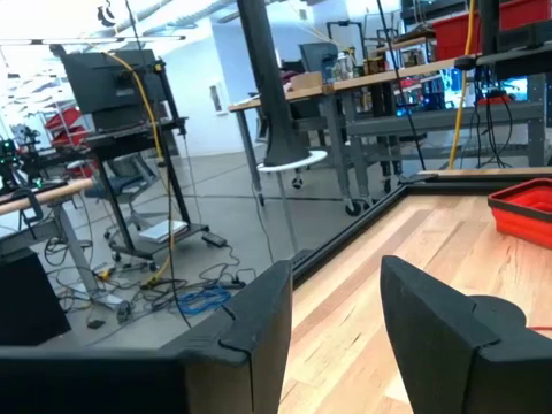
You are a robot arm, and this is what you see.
**Question:** How far is the surface at <91, 62> from where the picture was taken?
A. 0.53 m B. 0.25 m C. 2.40 m D. 1.12 m
**Answer:** C. 2.40 m

**Question:** How far is the surface at <365, 186> from where the picture was taken?
A. 5.53 m B. 2.77 m
**Answer:** B. 2.77 m

**Question:** How far is the surface at <451, 378> from where the picture was taken?
A. 0.06 m B. 0.12 m
**Answer:** A. 0.06 m

